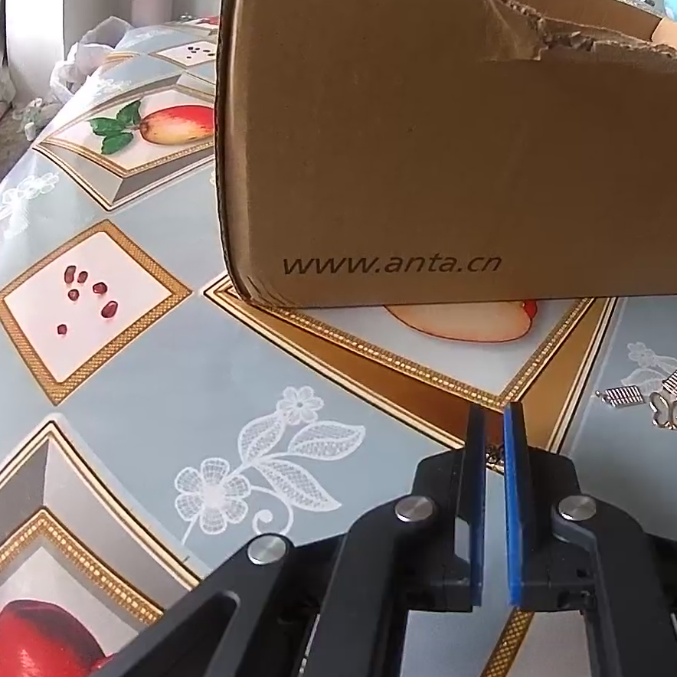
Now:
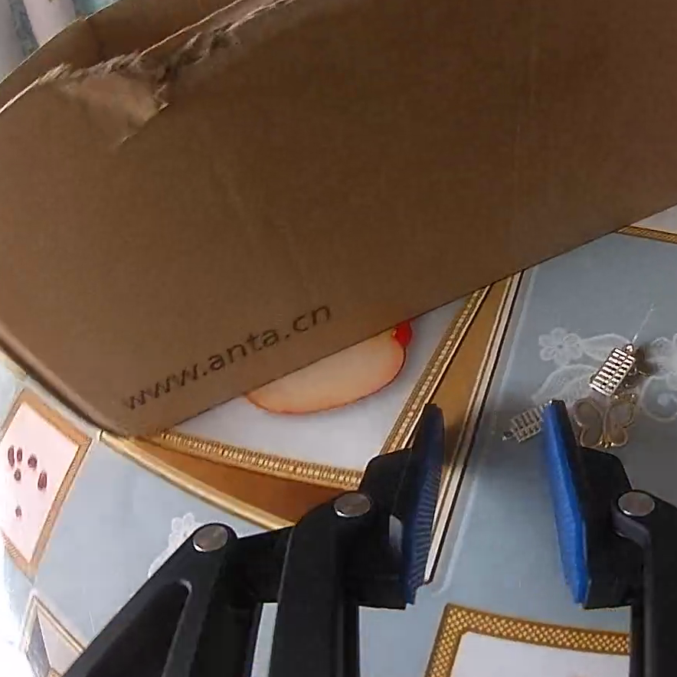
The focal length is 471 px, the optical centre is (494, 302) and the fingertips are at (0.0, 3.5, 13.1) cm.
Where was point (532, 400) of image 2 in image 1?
[623, 383]
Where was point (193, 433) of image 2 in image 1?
[325, 321]
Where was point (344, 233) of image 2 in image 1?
[552, 211]
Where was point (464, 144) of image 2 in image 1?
[646, 188]
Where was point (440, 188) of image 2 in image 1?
[619, 211]
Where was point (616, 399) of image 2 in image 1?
out of view
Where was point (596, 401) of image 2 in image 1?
[664, 397]
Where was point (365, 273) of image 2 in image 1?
[540, 248]
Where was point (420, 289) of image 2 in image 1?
[564, 277]
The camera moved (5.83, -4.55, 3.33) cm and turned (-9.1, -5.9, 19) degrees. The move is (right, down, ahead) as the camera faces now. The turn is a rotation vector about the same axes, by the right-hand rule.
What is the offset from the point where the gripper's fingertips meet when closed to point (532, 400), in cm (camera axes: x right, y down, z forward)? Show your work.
Match in image 1: (623, 383)
Lens distortion: small
Corrected for the turn = (623, 383) rotated by (9.1, 5.9, -19) degrees = (683, 255)
Shift in x = 683 − 532 = 151 px
Pixels from centre = 683 − 494 = 189 px
Depth = (focal length × move right − pixels from centre × move ahead) / shift = (471 × 5.83 − 189 × 3.33) / 151 = (2745.93 − 629.37) / 151 = 2116.56 / 151 = 14.0 cm
Right of the camera = (x − centre x) × depth / focal length = (532 − 494) × 14.0 / 471 = 1.1 cm
Down from the camera = (y − centre y) × depth / focal length = (400 − 302) × 14.0 / 471 = 2.9 cm
Offset = (right, down, depth) − fingertips = (1.1, 2.9, 14.0) − (0.0, 3.5, 13.1) = (1.1, -0.6, 0.9) cm
Would the fingertips close on that exact spot? maybe
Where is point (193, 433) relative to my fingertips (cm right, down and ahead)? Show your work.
Match in image 1: (325, 321)
Lens distortion: too large to triangulate
Depth by eye ≈ 12.8 cm
Right of the camera ≈ -10.0 cm
Down from the camera ≈ 4.3 cm
Offset = (right, down, depth) − fingertips = (-10.0, 4.3, 12.8) − (0.0, 3.5, 13.1) = (-10.0, 0.8, -0.3) cm
Would the fingertips close on that exact spot? no
